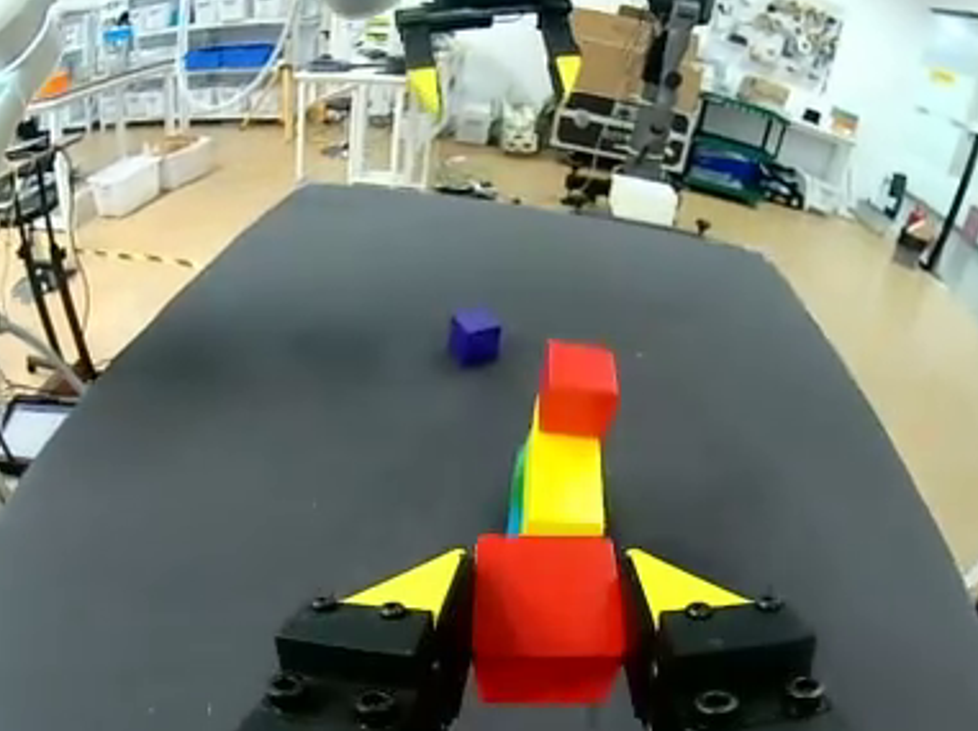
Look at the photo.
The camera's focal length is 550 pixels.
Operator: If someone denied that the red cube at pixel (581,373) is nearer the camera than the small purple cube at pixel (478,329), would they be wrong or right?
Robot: Wrong.
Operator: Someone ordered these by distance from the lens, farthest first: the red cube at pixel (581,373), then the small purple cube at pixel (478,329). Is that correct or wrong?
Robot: Wrong.
